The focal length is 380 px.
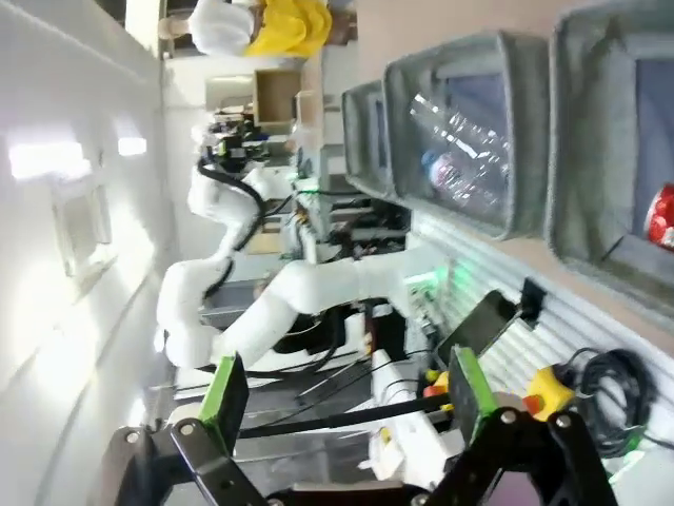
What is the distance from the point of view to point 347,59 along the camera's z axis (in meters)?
2.292

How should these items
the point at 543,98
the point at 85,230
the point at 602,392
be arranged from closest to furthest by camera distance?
the point at 543,98 → the point at 602,392 → the point at 85,230

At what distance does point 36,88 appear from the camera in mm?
1741

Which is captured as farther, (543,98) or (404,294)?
(404,294)

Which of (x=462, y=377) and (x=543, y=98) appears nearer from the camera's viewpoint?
(x=462, y=377)

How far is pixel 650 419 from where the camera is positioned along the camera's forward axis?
0.330 meters

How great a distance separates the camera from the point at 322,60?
2094 mm

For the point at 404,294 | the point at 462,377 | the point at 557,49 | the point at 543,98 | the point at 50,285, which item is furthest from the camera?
the point at 50,285

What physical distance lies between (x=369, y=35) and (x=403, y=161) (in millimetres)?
496

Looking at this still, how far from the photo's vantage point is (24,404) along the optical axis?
1.473 meters

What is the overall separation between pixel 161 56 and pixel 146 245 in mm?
2782

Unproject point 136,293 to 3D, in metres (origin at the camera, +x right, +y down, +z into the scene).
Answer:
(-2.058, 0.342, 3.526)

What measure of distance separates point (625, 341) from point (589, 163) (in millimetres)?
293

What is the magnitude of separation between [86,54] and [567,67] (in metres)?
3.557

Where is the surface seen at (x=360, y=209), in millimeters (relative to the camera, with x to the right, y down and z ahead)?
(142, -319, 2389)

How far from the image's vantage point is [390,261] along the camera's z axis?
0.948m

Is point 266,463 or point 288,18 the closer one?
point 288,18

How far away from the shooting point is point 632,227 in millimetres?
268

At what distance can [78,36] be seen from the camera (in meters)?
2.186

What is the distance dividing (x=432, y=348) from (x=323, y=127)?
1537mm

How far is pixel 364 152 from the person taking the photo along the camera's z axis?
0.900m

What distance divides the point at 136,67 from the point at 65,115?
189.4 cm

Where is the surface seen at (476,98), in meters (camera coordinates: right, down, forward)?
(0.190, -0.221, 0.469)
